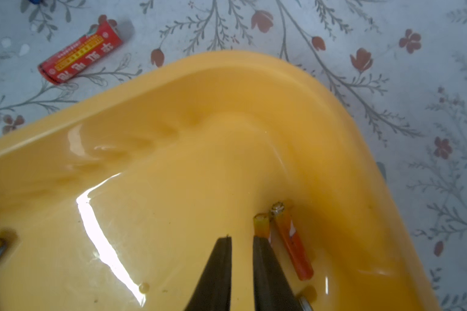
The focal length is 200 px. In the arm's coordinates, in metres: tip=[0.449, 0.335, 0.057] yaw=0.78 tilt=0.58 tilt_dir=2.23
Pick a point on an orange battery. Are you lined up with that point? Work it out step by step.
Orange battery: pixel (281, 213)
Where the gripper would land: (238, 226)
Error right in the image: about 0.025 m
Error up in the image: about 0.009 m
Image right, in the arm's axes = (cos(yaw), sin(yaw)) = (cos(0.78), sin(0.78)) = (0.711, 0.703)
Image up, in the arm's axes = (-sin(yaw), cos(yaw)) = (-0.703, 0.711)
Move = error right * image right + error up * image up = 0.025 * (0.711, 0.703) + 0.009 * (-0.703, 0.711) = (0.011, 0.024) m
Goal = tip + move = (0.449, 0.335) + (0.011, 0.024) = (0.460, 0.359) m
Length of the move = sqrt(0.011^2 + 0.024^2) = 0.026 m
Lined up (within 0.02 m)? 0.026 >= 0.02, so no
